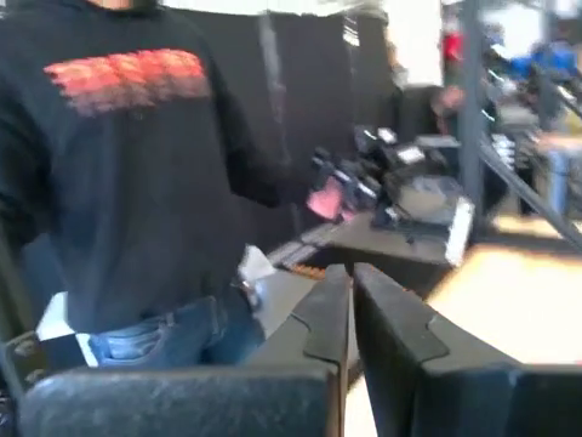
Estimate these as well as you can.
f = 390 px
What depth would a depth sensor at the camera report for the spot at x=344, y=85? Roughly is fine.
11 ft
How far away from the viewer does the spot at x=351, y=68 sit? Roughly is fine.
11 ft
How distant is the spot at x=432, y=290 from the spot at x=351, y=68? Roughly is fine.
10 ft
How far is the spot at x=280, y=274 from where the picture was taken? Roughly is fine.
9 ft
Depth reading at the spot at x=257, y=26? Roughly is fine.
9 ft
